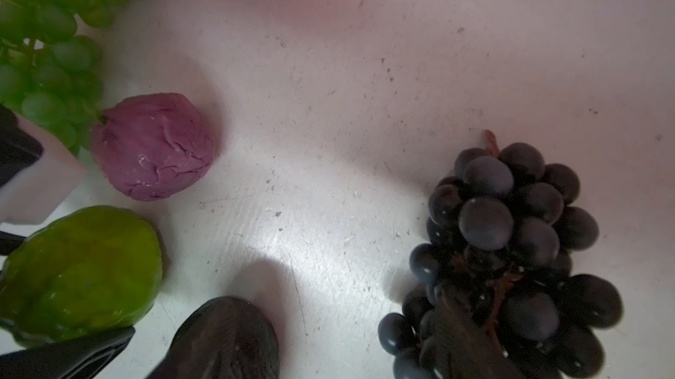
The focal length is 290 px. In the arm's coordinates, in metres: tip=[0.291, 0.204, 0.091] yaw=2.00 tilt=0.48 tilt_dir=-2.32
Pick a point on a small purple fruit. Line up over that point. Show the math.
Small purple fruit: pixel (153, 148)
Going straight down, the gripper lands at: (366, 237)
Gap right in the image ≈ -0.104 m
Gap up in the image ≈ 0.050 m
Image right, in the arm's axes = (cos(yaw), sin(yaw)) = (cos(2.00), sin(2.00)) = (-0.416, 0.909)
Image up, in the arm's axes = (-sin(yaw), cos(yaw)) = (-0.909, -0.416)
Move = gap right * image right + gap up * image up = -0.104 * (-0.416, 0.909) + 0.050 * (-0.909, -0.416) = (-0.002, -0.115) m
New position = tip + move = (0.291, 0.204) + (-0.002, -0.115) = (0.289, 0.089) m
Length of the move = sqrt((-0.002)^2 + (-0.115)^2) = 0.115 m
Lined up before the move (within 0.02 m)? 0.115 >= 0.02, so no
